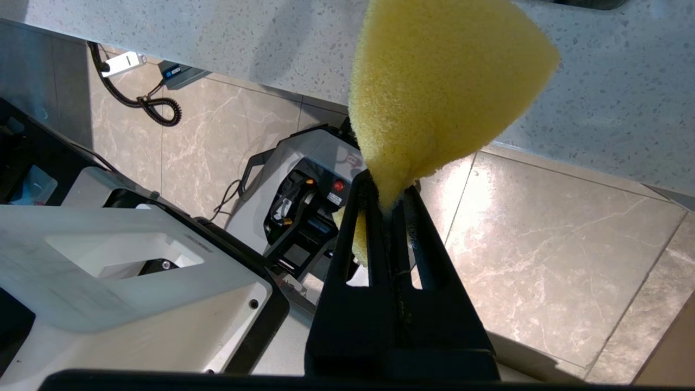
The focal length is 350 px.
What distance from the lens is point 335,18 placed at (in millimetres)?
303

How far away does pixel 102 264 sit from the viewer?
0.320m

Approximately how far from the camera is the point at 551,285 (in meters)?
1.130

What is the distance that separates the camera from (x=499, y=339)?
1.232 meters

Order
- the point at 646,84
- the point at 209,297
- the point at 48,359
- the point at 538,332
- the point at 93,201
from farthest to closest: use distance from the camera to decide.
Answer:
1. the point at 538,332
2. the point at 93,201
3. the point at 209,297
4. the point at 646,84
5. the point at 48,359

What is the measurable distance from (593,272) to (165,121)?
1675 mm

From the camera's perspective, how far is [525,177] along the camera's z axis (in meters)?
1.081

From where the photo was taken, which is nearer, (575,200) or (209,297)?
(209,297)

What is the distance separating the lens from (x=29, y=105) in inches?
68.00

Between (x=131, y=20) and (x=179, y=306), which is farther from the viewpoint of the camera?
(x=131, y=20)

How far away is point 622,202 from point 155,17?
1208mm

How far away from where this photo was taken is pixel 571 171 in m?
1.035

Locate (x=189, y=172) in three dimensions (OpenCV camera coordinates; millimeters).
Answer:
(-694, -115, 1505)

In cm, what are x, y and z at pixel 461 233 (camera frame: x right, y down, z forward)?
(37.7, 11.6, 118.7)

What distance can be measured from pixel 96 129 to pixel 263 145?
0.897 meters

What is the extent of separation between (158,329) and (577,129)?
34.1 centimetres

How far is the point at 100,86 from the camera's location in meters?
1.545

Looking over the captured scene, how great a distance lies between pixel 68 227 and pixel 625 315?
1.385 m

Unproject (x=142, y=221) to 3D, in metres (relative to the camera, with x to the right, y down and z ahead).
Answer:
(-0.224, 0.023, 0.374)

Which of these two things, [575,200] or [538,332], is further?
[538,332]

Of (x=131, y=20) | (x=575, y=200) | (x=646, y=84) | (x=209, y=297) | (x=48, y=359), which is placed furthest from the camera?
(x=575, y=200)

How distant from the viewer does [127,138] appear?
5.146ft

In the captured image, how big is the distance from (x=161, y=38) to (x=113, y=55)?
142.4cm
